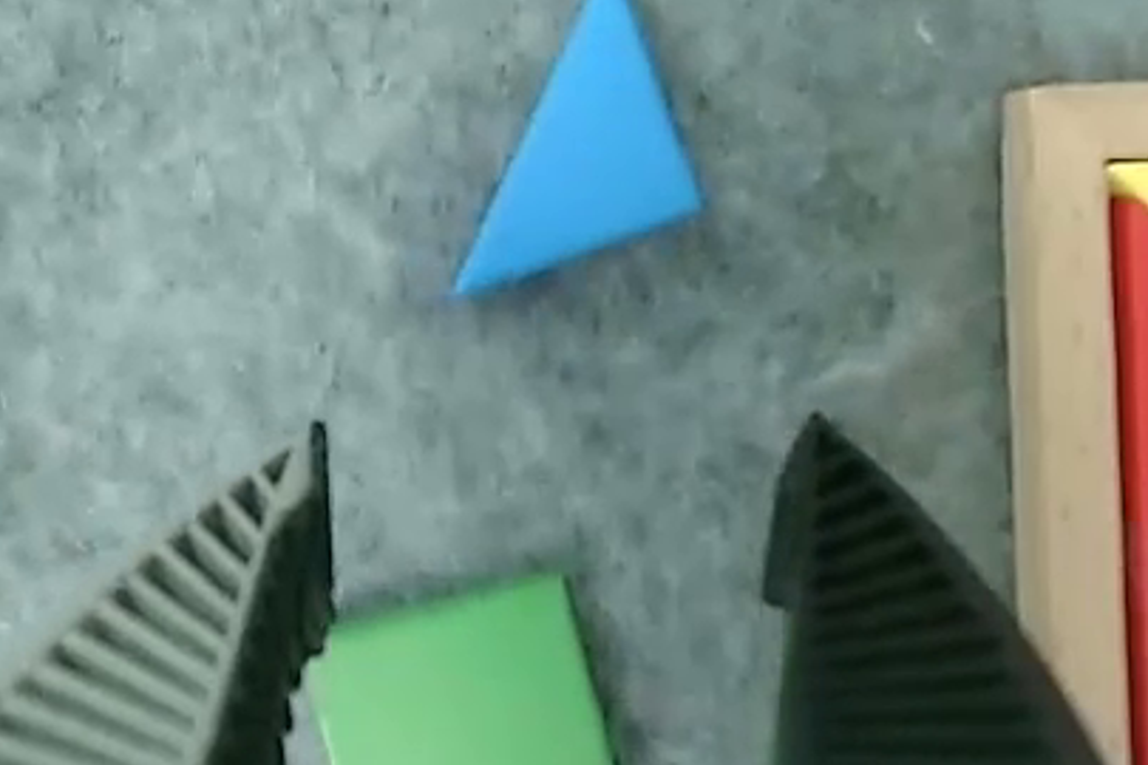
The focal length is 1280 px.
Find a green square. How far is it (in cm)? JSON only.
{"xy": [463, 740], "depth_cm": 16.3}
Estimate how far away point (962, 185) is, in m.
0.17
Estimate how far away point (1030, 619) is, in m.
0.16
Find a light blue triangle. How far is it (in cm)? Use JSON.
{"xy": [588, 143], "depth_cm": 16.2}
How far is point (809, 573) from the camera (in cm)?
10.6
